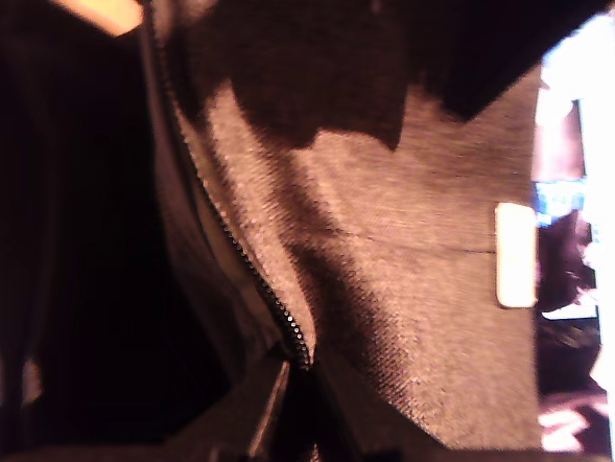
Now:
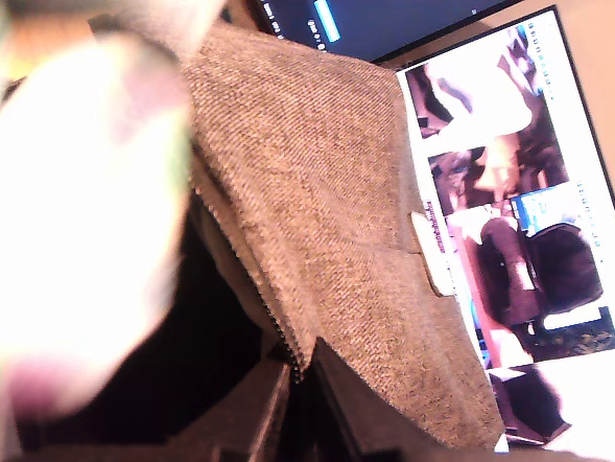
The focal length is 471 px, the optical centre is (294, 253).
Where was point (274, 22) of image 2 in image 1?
out of view
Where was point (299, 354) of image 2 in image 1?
moved
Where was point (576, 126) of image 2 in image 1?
[604, 114]
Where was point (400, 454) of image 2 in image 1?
on the gripper
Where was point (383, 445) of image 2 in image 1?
on the gripper
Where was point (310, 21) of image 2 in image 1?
out of view
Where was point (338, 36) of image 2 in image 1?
out of view
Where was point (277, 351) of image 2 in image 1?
on the gripper
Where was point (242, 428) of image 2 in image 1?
on the gripper
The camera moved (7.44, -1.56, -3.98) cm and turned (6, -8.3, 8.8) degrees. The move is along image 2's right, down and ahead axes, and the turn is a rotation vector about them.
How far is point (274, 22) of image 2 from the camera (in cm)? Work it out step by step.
Same point in image 1: out of view, so can't triangulate
Estimated depth: about 56.0 cm
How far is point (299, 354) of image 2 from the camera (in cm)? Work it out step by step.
Same point in image 1: it moved, so can't triangulate
Estimated depth: about 11.0 cm
